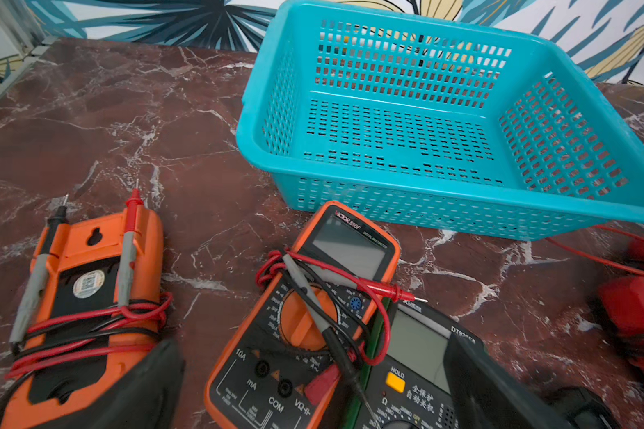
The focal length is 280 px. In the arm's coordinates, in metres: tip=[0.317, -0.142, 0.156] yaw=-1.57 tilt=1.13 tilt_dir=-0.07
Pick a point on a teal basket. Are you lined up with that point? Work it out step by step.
Teal basket: at (436, 123)
Going straight down, the gripper lands at: (289, 381)
Offset right in the picture ≈ 0.199 m
Offset up in the picture ≈ 0.299 m
Picture right, in the arm's axes = (cos(yaw), sin(yaw)) = (cos(-1.57), sin(-1.57)) = (0.001, -1.000)
Picture up, in the arm's axes = (-sin(yaw), cos(yaw)) = (1.000, 0.001)
Move = offset right × picture right + offset up × picture up = 0.199 × (0.001, -1.000) + 0.299 × (1.000, 0.001) = (0.299, -0.199) m
Goal = tip + move = (0.317, -0.142) + (0.299, -0.199) = (0.616, -0.341) m
Distance to move = √(0.299² + (-0.199)²) = 0.359 m
Lined up (within 0.02 m)? 0.359 ≥ 0.02, so no
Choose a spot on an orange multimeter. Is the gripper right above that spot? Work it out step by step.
Orange multimeter: at (275, 355)
Going straight down, the gripper lands at: (289, 381)
Offset right in the picture ≈ -0.010 m
Offset up in the picture ≈ 0.014 m
Picture right, in the arm's axes = (cos(yaw), sin(yaw)) = (cos(-1.57), sin(-1.57)) = (0.001, -1.000)
Picture up, in the arm's axes = (-sin(yaw), cos(yaw)) = (1.000, 0.001)
Move = offset right × picture right + offset up × picture up = -0.010 × (0.001, -1.000) + 0.014 × (1.000, 0.001) = (0.014, 0.010) m
Goal = tip + move = (0.317, -0.142) + (0.014, 0.010) = (0.331, -0.132) m
Distance to move = √(0.014² + 0.010²) = 0.017 m
Lined up (within 0.02 m)? 0.017 < 0.02, so yes
